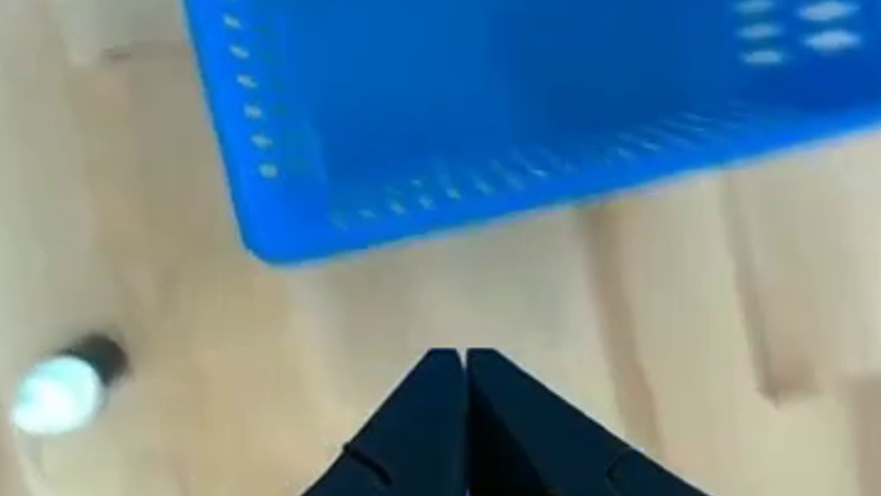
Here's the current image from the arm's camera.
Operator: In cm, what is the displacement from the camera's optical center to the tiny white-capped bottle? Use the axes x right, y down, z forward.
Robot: (-8.5, 3.4, 19.8)
